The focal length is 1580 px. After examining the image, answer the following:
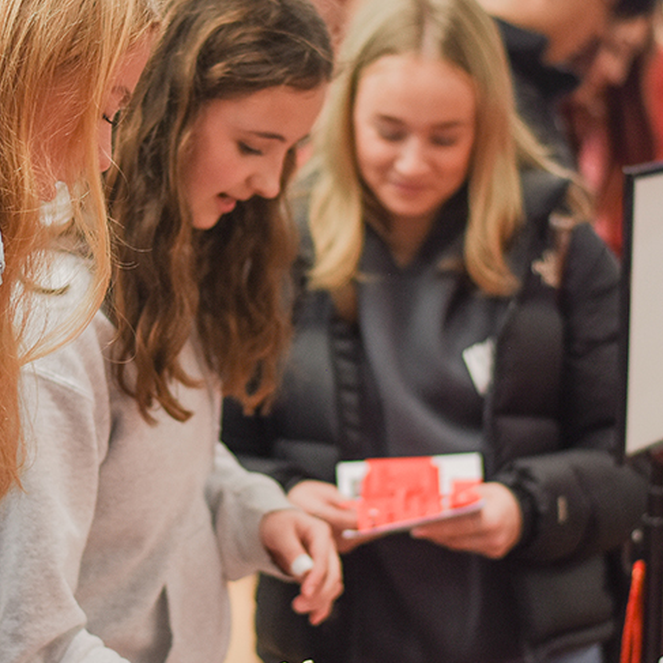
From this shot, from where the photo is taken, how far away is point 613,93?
4009mm

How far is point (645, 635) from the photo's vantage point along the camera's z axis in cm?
210

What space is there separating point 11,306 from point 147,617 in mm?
553

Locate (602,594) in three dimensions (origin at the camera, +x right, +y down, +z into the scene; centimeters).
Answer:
(41, 40, 238)

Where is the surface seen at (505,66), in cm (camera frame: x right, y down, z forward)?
(27, -41, 245)

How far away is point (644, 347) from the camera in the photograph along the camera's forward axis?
6.69ft

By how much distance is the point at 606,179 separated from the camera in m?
4.10

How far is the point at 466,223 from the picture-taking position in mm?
2417

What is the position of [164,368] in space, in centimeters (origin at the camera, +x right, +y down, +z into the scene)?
(-19, 4, 176)

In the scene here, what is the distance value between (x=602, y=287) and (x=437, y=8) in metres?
0.49

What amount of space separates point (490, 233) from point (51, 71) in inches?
44.3

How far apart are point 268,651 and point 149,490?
706mm

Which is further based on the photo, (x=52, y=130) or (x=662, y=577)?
(x=662, y=577)

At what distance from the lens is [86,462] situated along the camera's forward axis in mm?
1631

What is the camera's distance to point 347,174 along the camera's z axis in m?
2.45

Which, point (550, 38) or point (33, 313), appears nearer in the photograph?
point (33, 313)

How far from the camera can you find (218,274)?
2008mm

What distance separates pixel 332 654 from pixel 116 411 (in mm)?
712

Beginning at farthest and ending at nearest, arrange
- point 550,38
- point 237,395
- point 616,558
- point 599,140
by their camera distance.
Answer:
point 599,140, point 550,38, point 616,558, point 237,395

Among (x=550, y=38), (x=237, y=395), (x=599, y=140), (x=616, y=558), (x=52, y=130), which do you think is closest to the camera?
(x=52, y=130)

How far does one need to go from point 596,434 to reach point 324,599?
0.61 m

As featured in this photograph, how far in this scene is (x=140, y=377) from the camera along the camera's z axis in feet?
5.74

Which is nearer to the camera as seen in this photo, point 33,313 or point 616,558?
point 33,313
